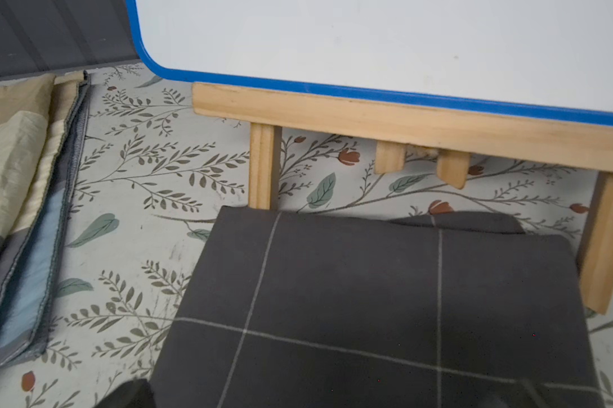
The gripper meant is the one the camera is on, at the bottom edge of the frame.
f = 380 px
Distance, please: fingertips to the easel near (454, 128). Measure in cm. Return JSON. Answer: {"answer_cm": 10}
